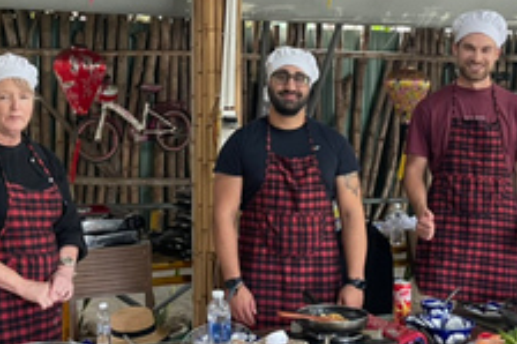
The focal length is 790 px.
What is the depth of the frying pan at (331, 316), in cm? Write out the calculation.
Endpoints: (295, 319), (367, 322)
True size ~ 24.6 cm
Size in pixels = sqrt((367 - 295)**2 + (322 - 319)**2) = 72 px
Distance = focal length * true size / size in pixels = 790 * 24.6 / 72 = 269.9 cm
